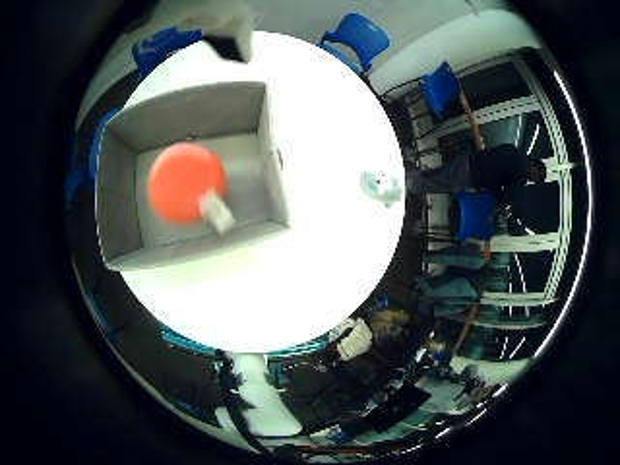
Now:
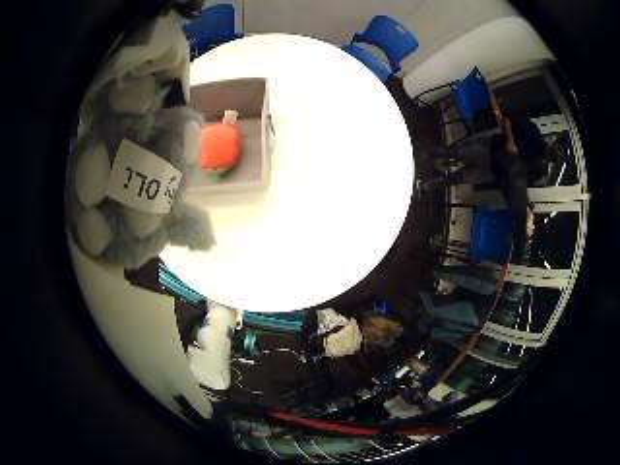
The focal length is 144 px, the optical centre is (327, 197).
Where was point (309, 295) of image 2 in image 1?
[333, 316]
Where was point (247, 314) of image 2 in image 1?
[271, 352]
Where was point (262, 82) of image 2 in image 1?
[261, 88]
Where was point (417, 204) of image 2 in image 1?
hidden
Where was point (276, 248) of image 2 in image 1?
[292, 282]
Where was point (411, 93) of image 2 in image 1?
[379, 91]
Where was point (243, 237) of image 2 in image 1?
[253, 280]
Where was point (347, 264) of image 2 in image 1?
[363, 276]
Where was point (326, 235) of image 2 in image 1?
[340, 254]
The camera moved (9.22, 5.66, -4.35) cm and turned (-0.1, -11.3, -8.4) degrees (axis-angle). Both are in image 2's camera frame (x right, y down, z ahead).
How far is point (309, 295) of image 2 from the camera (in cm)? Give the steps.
Match in image 1: (333, 316)
Lens distortion: too large to triangulate
Estimated depth ≈ 39.7 cm
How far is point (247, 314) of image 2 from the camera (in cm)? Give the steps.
Match in image 1: (271, 352)
Lens distortion: too large to triangulate
Estimated depth ≈ 37.6 cm
